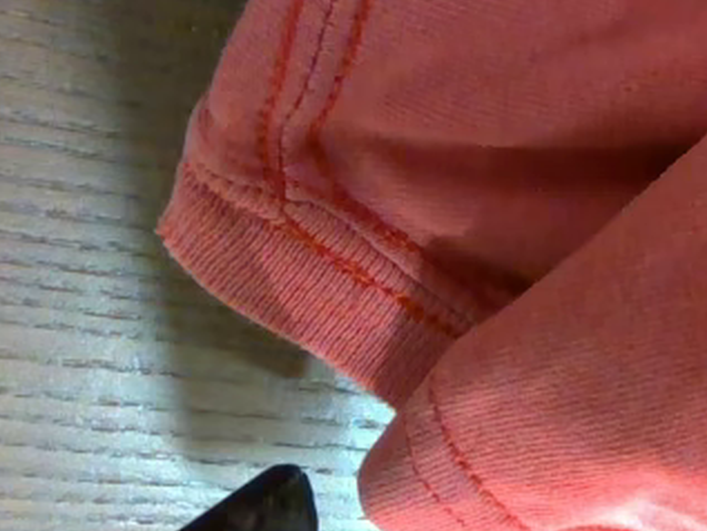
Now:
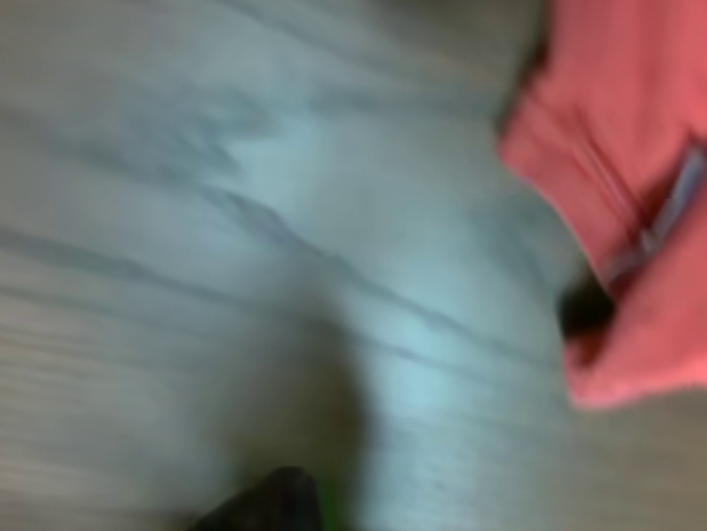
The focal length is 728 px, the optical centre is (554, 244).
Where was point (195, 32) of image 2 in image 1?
out of view
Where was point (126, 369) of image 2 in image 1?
out of view
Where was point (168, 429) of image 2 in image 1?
out of view
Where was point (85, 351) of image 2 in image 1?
out of view
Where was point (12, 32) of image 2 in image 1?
out of view
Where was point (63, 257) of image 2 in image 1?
out of view
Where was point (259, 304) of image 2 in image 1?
out of view
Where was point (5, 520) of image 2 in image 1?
out of view
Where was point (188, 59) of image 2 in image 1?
out of view
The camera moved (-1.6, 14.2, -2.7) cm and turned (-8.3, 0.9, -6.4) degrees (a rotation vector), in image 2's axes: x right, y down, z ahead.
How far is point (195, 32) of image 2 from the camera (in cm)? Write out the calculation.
Same point in image 1: out of view, so can't triangulate
Depth by eye: about 17.2 cm
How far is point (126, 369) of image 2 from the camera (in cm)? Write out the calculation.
Same point in image 1: out of view, so can't triangulate
Depth by eye: about 21.0 cm
